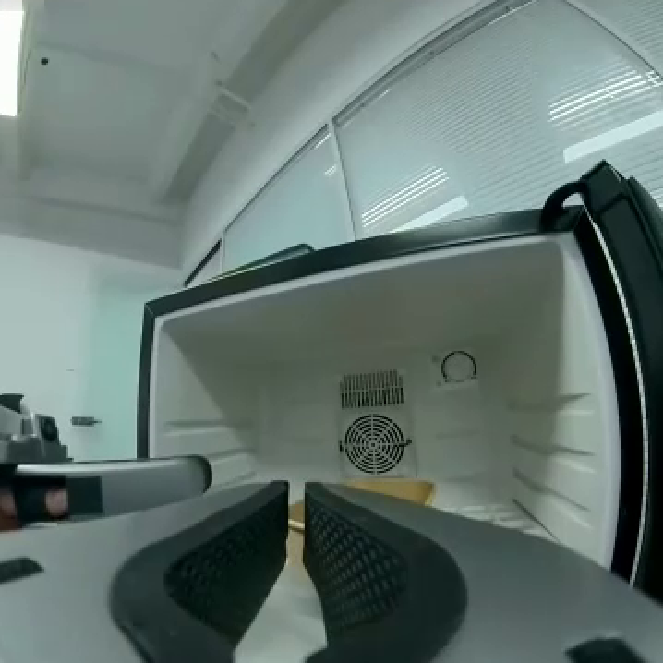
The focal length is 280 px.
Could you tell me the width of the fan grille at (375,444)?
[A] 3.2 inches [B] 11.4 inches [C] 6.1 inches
[A] 3.2 inches
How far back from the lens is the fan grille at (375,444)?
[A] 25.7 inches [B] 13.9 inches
[B] 13.9 inches
